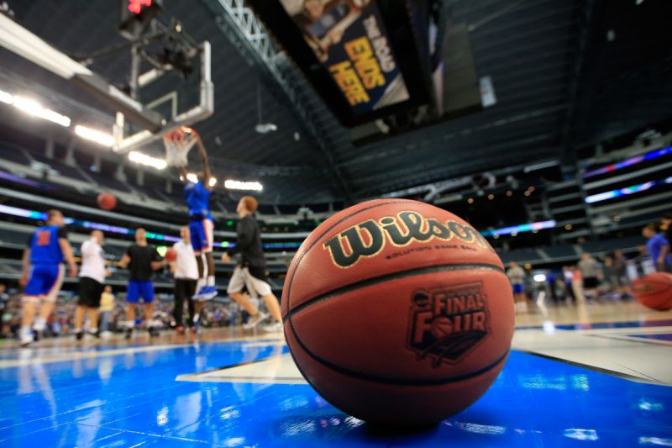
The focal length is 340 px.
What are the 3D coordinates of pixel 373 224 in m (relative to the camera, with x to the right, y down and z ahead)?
(0.12, 0.00, 1.05)

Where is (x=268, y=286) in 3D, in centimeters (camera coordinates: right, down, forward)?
(-94, 86, 473)

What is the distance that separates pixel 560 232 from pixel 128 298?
3379 cm

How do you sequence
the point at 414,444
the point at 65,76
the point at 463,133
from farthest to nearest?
the point at 463,133 > the point at 65,76 > the point at 414,444

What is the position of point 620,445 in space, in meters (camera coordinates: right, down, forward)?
(0.61, 0.48, 0.73)

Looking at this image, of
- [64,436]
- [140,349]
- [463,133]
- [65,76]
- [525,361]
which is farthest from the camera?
[463,133]

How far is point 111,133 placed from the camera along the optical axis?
1895 cm

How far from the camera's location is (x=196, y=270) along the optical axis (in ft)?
19.0

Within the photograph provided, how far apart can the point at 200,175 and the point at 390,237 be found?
19.3ft

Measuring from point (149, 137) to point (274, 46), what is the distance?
32.2 feet

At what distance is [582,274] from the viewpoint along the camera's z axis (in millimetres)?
10469

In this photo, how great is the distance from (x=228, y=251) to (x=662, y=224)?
281 inches

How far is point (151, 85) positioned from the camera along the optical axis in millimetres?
15781

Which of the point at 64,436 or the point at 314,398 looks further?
the point at 314,398

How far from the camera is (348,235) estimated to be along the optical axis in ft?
3.49

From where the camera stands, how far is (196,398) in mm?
1428

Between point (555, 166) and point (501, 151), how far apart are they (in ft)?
18.0

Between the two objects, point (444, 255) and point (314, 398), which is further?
point (314, 398)

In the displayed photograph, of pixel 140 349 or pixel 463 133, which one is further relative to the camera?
pixel 463 133

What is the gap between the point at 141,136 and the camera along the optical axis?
7.74m

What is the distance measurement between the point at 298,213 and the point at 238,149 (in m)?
12.5

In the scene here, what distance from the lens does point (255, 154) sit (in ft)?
75.4

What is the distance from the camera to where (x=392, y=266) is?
3.16ft
